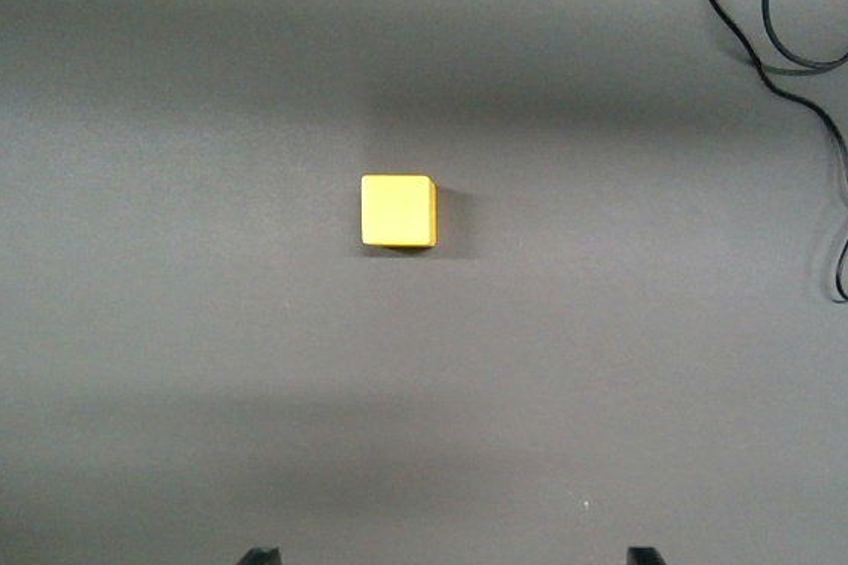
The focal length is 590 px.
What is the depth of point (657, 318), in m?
0.491
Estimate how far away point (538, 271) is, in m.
0.487
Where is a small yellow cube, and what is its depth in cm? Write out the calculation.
Location: (397, 202)
Edges: (362, 211), (435, 211)
Apparent size = 435 - 362 = 73 px
Physical size ≈ 5.3 cm
Distance = focal length · physical size / apparent size = 590 · 5.3 / 73 = 42.8 cm
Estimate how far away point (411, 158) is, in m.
0.474
